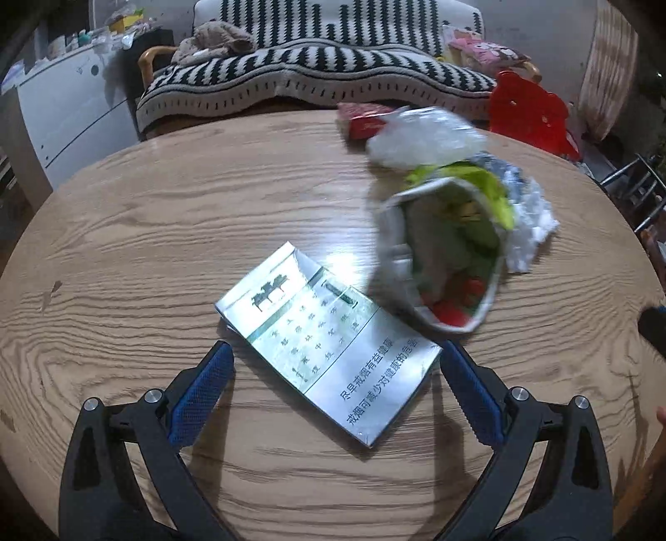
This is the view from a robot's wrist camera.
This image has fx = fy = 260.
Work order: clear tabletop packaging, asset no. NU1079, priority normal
How distant is the round wooden desk seen at (146, 258) from the yellow-green wrapper seen at (487, 183)? Answer in centimeters. Round it. Just the number.
Answer:
25
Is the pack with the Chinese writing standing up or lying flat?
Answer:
It is lying flat on the table.
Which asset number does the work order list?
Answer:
NU1079
The point at (338, 282) is how far from the camera? Answer in centimeters. Round it. Just the number.
Answer:
13
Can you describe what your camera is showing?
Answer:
A silvery cigarette pack with Chinese text lies on a rounded wood-grain table between two dark gripper fingers with blue pads, with assorted wrappers and bags behind it and a seat draped in a black-and-white patterned cover in the background.
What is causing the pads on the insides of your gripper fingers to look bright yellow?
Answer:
The pads on my gripper fingers aren't yellow; they are dark blue.
